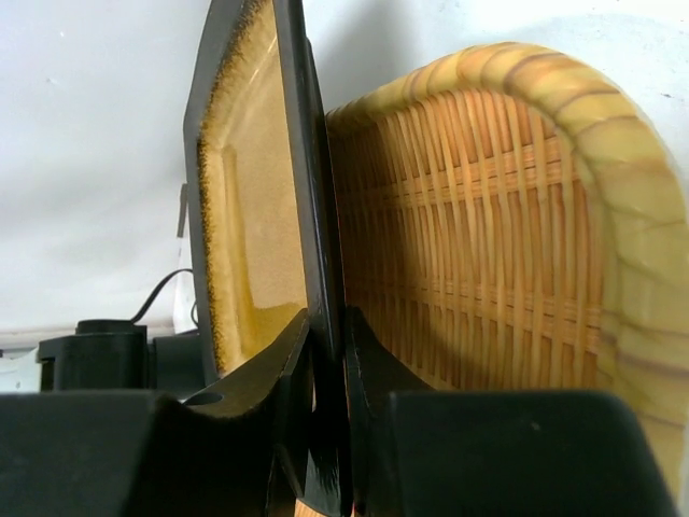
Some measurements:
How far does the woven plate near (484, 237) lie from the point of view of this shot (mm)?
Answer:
about 111 mm
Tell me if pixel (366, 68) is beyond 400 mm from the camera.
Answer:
no
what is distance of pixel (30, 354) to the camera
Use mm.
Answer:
about 390 mm
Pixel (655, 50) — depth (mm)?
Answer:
about 84 mm
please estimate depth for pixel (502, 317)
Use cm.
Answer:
about 10.8 cm
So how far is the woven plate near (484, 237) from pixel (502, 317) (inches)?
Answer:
about 0.8 in
